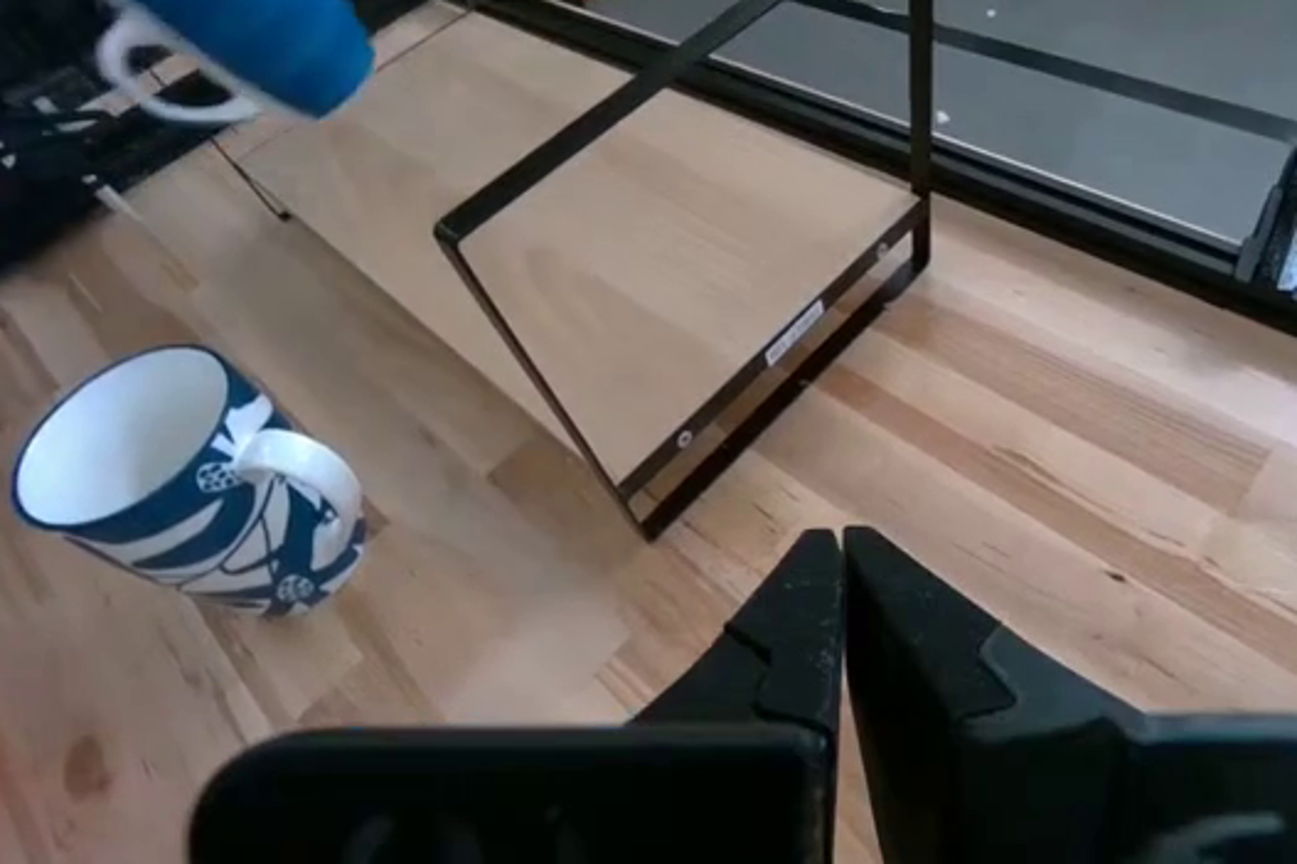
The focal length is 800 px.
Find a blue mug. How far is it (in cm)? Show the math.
Location: (151, 508)
Opposite edges: (153, 581), (250, 381)
Apparent size = sqrt((250 - 153)^2 + (581 - 381)^2) = 222 px
Real size ≈ 8.3 cm
Distance = focal length * real size / apparent size = 800 * 8.3 / 222 = 29.9 cm
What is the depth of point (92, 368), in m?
0.490
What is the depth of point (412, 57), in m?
0.553
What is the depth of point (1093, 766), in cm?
4.1
